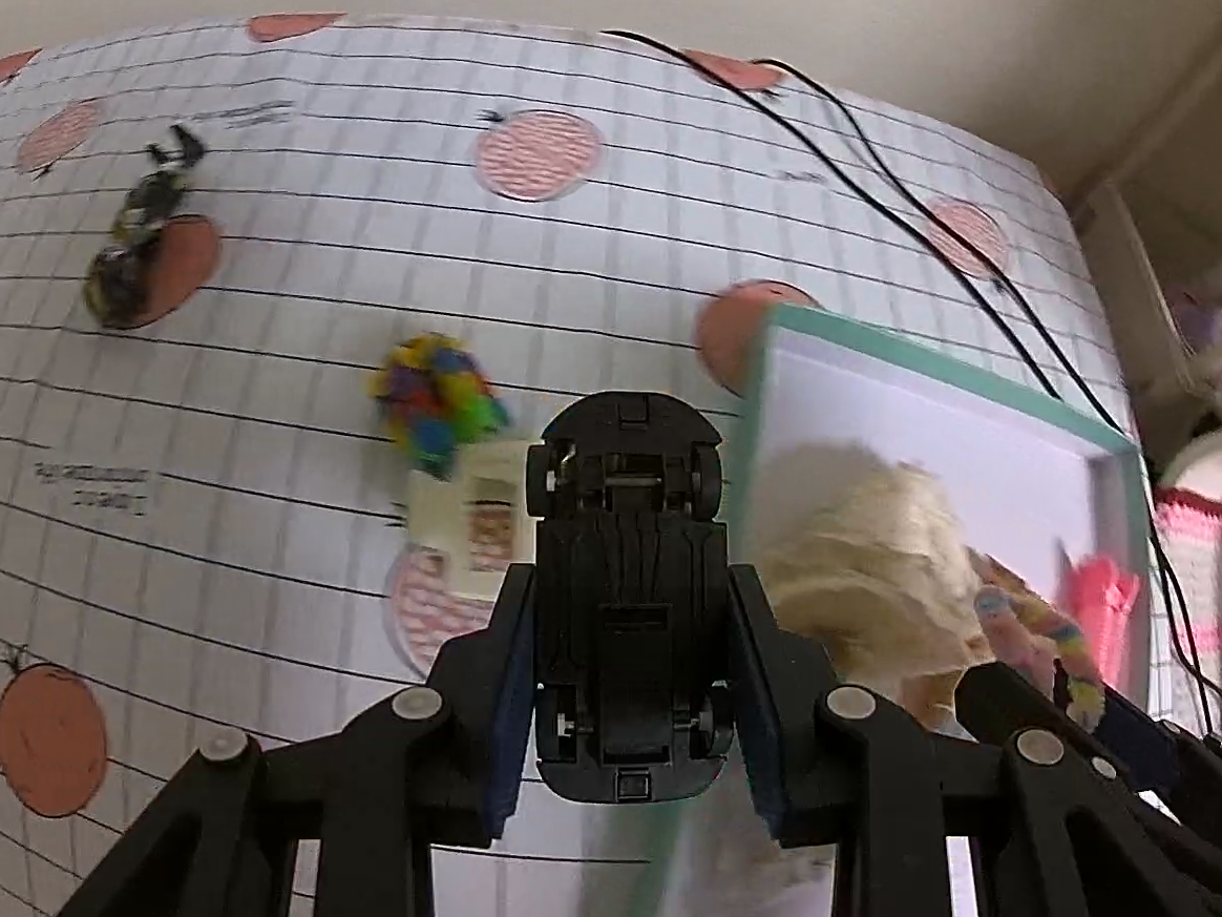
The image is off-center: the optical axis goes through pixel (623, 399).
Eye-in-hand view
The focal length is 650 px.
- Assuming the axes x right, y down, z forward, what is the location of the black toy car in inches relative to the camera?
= (0.0, 1.1, 4.2)
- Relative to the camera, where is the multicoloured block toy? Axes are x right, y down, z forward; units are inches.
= (-2.5, -0.2, 8.7)
